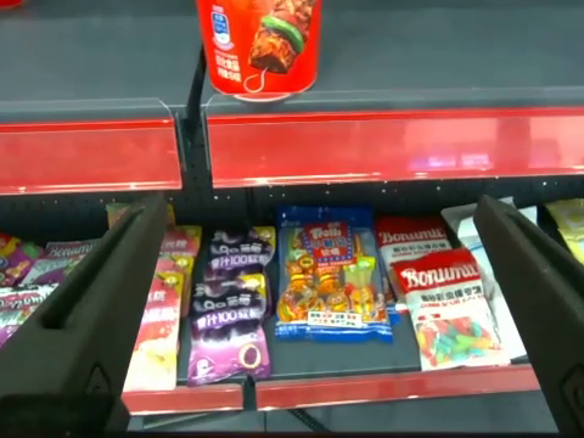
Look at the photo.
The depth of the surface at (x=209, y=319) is 560 millimetres.
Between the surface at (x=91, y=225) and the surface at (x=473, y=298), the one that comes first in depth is the surface at (x=473, y=298).
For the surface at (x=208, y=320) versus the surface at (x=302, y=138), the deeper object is the surface at (x=208, y=320).
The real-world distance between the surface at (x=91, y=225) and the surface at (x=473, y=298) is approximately 633 millimetres.
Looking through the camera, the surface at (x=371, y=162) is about 227 millimetres away.
